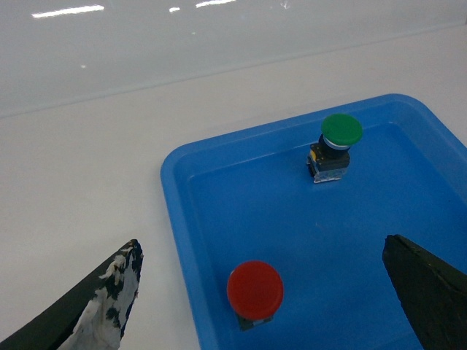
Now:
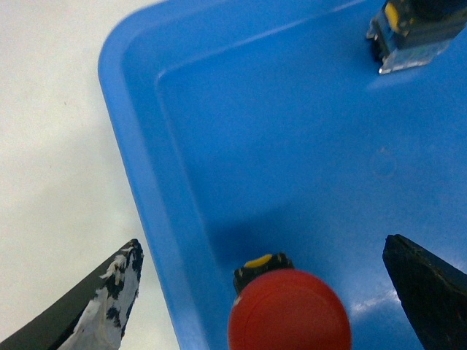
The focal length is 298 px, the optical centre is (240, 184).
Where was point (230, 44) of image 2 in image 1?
[231, 163]
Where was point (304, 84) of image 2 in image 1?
[273, 187]
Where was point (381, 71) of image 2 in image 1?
[314, 181]
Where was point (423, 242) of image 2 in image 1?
[342, 277]
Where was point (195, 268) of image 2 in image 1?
[205, 284]
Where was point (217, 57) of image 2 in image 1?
[224, 169]
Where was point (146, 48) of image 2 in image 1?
[185, 162]
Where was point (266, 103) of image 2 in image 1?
[251, 195]
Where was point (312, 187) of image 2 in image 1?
[276, 243]
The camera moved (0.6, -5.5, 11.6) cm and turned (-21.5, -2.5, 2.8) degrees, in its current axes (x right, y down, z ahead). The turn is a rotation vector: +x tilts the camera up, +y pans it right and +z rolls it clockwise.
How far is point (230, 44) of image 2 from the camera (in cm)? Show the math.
In image 1: (231, 163)
Lens distortion: small
Corrected for the turn = (231, 163) rotated by (21.5, 2.5, -2.8) degrees = (240, 42)
Parallax in x = 240 − 230 = 10 px
Pixels from centre = 240 − 240 = 0 px
Depth = (focal length × move right − pixels from centre × move ahead) ÷ parallax = (298 × 0.6 − 0 × 11.6) ÷ 10 = (178.8 − 0) ÷ 10 = 178.8 ÷ 10 = 17.9 cm
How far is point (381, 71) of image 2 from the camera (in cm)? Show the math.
In image 1: (314, 181)
Lens distortion: small
Corrected for the turn = (314, 181) rotated by (21.5, 2.5, -2.8) degrees = (332, 58)
Parallax in x = 332 − 381 = -49 px
Pixels from centre = 332 − 240 = 92 px
Depth = (focal length × move right − pixels from centre × move ahead) ÷ parallax = (298 × 0.6 − 92 × 11.6) ÷ (-49) = (178.8 − 1067.2) ÷ (-49) = -888.4 ÷ (-49) = 18.1 cm
